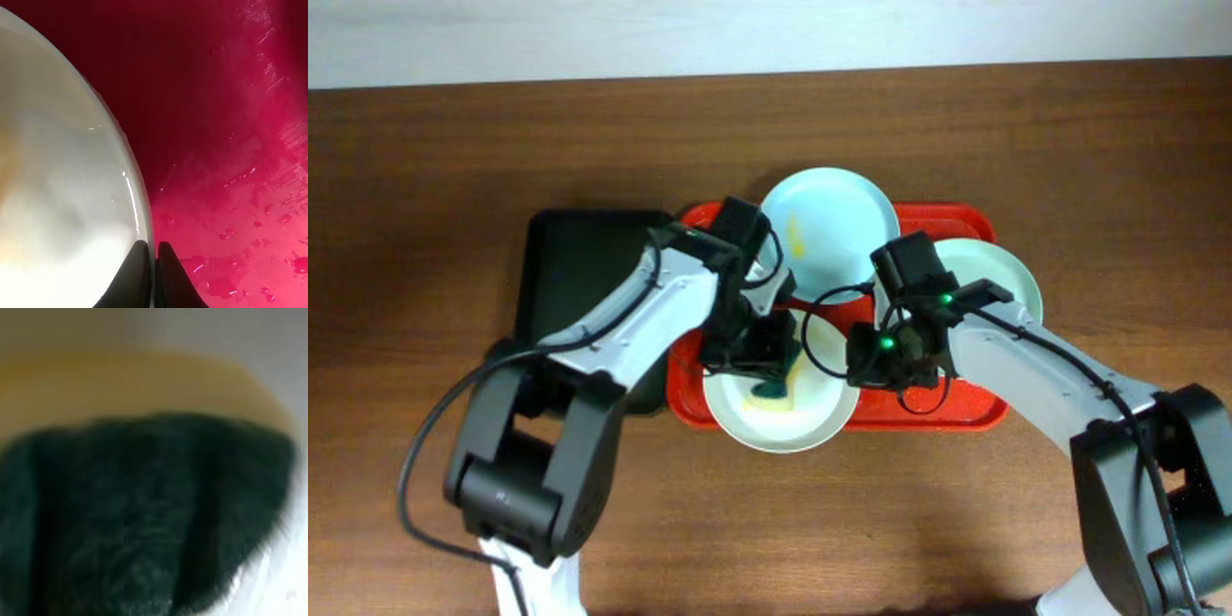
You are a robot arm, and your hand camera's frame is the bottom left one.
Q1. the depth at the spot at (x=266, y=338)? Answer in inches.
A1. roughly 4.3 inches

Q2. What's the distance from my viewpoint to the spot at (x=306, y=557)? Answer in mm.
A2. roughly 133 millimetres

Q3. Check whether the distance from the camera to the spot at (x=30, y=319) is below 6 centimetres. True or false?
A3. false

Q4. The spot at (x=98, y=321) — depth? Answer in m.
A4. roughly 0.093 metres

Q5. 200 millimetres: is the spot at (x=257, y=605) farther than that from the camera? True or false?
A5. false

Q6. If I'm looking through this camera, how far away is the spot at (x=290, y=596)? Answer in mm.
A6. roughly 134 millimetres

